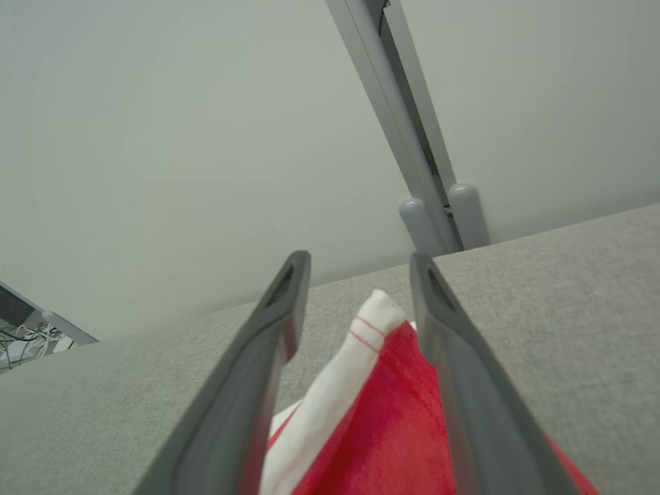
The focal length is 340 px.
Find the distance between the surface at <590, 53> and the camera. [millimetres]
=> 303 mm
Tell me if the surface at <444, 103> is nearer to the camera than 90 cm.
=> yes
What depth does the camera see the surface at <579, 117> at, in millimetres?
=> 344 mm
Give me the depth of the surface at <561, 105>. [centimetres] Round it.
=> 34 cm
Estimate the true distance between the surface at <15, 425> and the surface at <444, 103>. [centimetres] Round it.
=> 55 cm
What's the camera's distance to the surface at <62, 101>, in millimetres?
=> 474 mm
